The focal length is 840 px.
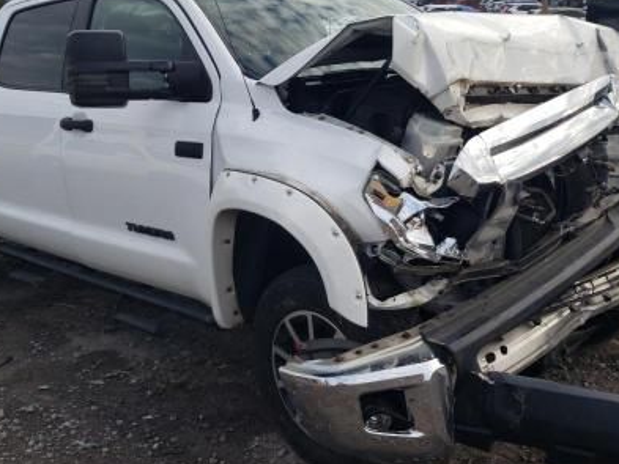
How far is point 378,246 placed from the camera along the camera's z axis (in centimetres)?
279

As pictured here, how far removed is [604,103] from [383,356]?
155 cm

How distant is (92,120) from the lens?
13.4 ft

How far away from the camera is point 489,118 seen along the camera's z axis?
311 cm

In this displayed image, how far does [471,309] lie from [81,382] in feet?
7.79

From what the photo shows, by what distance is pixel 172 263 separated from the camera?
12.5ft

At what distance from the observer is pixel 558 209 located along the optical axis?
3.55 meters

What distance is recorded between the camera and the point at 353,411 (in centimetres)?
274

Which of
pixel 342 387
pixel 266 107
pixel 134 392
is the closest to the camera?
pixel 342 387

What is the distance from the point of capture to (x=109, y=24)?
4283 millimetres

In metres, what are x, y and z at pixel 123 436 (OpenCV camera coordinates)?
(-0.85, 0.94, 3.85)

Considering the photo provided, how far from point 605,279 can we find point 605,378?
81cm

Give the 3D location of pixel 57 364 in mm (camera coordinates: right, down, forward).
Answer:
(-1407, 738, 4678)

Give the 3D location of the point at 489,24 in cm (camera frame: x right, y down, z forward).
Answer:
(71, -82, 334)

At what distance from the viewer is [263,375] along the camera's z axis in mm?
3484

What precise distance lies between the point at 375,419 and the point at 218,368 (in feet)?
6.13

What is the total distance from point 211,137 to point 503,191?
1.26 metres

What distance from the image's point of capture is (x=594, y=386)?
4118 millimetres

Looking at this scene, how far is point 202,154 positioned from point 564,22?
1.70 meters

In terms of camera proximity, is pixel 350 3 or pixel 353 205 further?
pixel 350 3

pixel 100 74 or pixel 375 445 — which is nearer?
pixel 375 445

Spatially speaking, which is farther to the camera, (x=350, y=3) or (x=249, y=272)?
(x=350, y=3)

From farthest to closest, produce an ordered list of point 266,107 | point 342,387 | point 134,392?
point 134,392
point 266,107
point 342,387
